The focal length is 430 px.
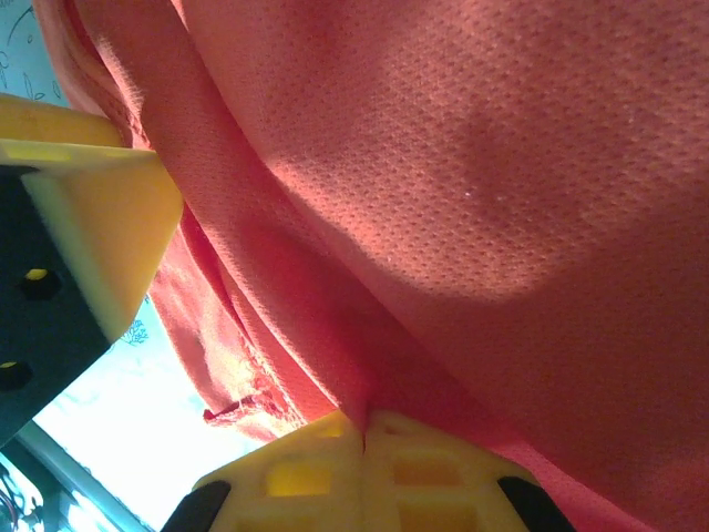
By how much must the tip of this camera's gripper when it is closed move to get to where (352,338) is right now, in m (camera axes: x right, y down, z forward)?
(-0.002, -0.019, 0.006)

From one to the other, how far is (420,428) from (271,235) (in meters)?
0.051

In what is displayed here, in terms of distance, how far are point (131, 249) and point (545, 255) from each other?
7.7cm

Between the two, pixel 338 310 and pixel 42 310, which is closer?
pixel 42 310

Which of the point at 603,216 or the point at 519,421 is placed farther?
the point at 519,421

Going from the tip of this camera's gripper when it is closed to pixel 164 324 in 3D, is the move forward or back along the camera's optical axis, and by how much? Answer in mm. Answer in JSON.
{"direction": "forward", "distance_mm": 63}

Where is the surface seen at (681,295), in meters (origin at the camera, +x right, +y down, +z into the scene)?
(0.050, 0.005, 0.066)

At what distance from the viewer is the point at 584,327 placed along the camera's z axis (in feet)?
0.243

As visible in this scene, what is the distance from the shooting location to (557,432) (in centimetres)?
8.4

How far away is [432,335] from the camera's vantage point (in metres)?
0.087

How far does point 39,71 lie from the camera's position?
0.173 metres

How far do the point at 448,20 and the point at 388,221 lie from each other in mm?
33

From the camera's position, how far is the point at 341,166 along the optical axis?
80 millimetres

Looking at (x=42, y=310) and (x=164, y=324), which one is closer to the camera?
(x=42, y=310)

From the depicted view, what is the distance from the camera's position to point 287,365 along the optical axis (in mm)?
110

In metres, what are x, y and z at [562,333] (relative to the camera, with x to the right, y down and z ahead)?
(0.036, 0.012, 0.076)

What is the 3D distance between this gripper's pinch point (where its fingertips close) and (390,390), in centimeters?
1.1

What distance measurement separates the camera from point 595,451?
0.082m

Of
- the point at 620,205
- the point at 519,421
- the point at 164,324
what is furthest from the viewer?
the point at 164,324

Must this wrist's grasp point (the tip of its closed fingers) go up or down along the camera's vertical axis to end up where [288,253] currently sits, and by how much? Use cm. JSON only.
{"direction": "up", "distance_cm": 3.8}

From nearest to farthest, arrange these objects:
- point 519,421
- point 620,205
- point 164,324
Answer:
point 620,205 → point 519,421 → point 164,324

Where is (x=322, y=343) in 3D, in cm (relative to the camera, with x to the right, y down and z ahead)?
(-0.8, 1.7, 9.7)

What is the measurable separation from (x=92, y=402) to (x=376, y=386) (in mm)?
200

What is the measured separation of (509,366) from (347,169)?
0.158 feet

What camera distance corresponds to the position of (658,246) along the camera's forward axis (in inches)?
2.55

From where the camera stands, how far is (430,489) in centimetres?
6.1
